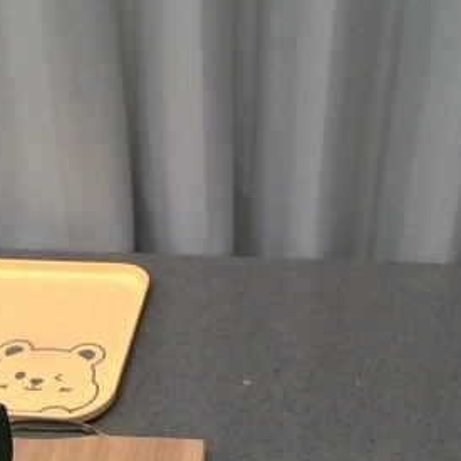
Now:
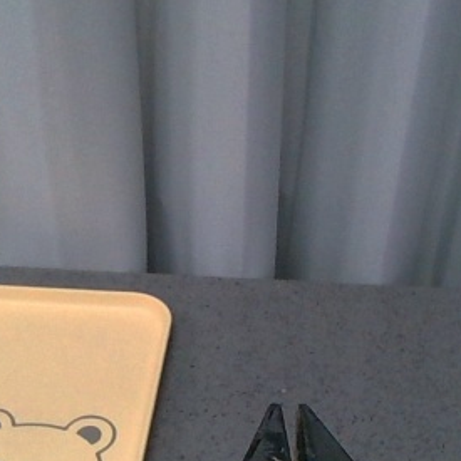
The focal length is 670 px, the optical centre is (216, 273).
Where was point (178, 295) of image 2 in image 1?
[156, 267]
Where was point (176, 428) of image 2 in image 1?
[149, 351]
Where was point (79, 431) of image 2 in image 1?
[79, 353]
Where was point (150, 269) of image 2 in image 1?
[136, 250]
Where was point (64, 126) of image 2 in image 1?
[69, 139]
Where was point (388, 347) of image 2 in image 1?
[312, 300]
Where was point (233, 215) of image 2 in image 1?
[199, 205]
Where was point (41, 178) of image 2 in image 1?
[52, 178]
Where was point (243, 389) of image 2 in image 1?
[200, 327]
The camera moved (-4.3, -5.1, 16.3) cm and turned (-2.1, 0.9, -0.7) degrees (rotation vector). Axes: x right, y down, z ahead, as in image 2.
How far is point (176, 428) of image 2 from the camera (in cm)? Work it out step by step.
Same point in image 1: (149, 351)
Lens distortion: small
Corrected for the turn = (149, 351) rotated by (2.1, -0.9, 0.7) degrees = (138, 325)
Parallax in y = 325 - 428 = -103 px
Pixels from centre = 325 - 273 = 52 px
Depth = (focal length · move down - pixels from centre · move ahead) / parallax = (670 · (-5.1) - 52 · 16.3) / (-103) = (-3417 - 847.6) / (-103) = -4264.6 / (-103) = 41.4 cm
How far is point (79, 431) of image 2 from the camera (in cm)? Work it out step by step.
Same point in image 1: (79, 353)
Lens distortion: small
Corrected for the turn = (79, 353) rotated by (2.1, -0.9, 0.7) degrees = (68, 327)
Parallax in y = 327 - 431 = -104 px
Pixels from centre = 327 - 273 = 54 px
Depth = (focal length · move down - pixels from centre · move ahead) / parallax = (670 · (-5.1) - 54 · 16.3) / (-104) = (-3417 - 880.2) / (-104) = -4297.2 / (-104) = 41.3 cm
